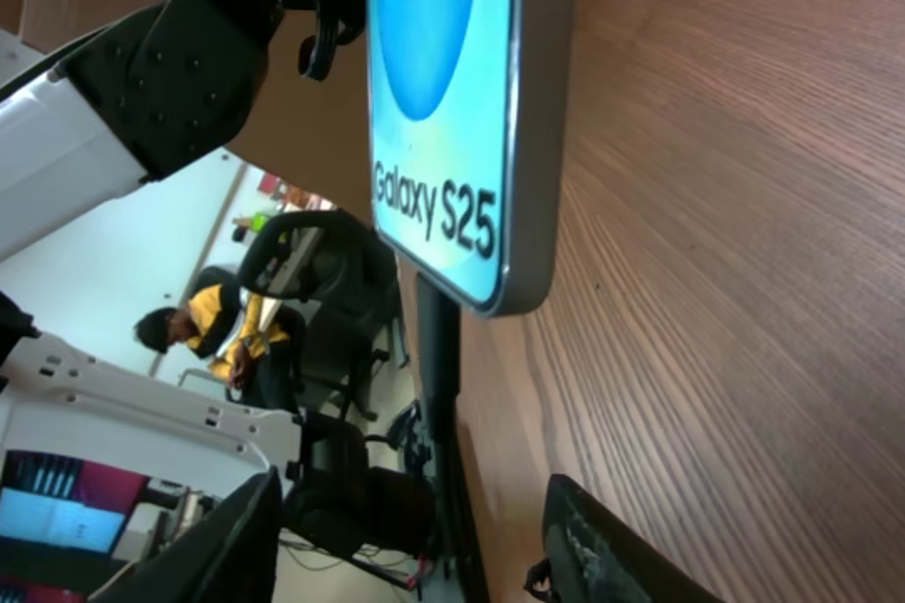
What would it take, sideways and vertically, for the arm to point at the phone at x=468, y=56? In mm, please.
7 right, 71 up
How much distance separates the camera from the phone at x=468, y=56? In mm, please. Number only.
70
